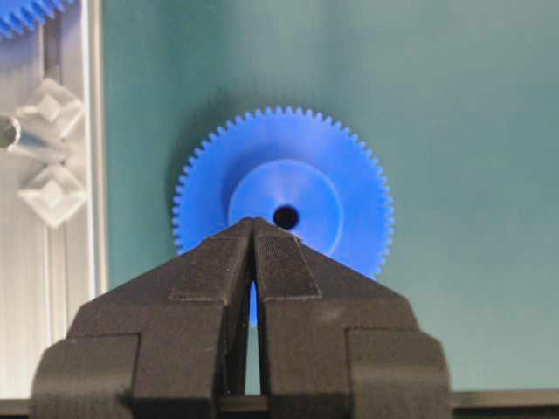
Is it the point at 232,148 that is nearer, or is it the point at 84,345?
the point at 84,345

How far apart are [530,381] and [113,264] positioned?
0.715 ft

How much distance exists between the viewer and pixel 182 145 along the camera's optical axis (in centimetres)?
27.5

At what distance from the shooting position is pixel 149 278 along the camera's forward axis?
0.11m

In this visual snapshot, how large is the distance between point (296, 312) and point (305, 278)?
15 mm

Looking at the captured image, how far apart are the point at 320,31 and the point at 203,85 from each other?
65 mm

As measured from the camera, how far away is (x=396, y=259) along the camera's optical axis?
10.99 inches

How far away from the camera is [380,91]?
0.28 meters

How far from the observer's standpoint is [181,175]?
0.27 meters

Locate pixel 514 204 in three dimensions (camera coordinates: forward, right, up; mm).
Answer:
(283, 125, 1)

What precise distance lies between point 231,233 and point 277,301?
5.1 cm

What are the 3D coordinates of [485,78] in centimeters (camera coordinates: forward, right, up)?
(28.4, 11.0, 6.5)

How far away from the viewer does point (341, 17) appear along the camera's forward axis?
0.28m

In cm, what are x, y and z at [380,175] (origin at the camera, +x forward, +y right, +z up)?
(28.0, 5.6, 1.5)

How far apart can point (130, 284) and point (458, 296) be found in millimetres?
214

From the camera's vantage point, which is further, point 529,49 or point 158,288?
point 529,49

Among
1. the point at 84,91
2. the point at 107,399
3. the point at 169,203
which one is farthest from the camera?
the point at 169,203

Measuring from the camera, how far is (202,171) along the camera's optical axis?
10.28 inches

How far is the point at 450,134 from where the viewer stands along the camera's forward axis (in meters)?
0.28

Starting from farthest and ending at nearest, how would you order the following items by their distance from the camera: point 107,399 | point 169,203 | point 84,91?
point 169,203
point 84,91
point 107,399

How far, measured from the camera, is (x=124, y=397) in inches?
3.44

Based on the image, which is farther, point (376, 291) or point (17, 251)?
point (17, 251)

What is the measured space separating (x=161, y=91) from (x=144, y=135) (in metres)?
0.02
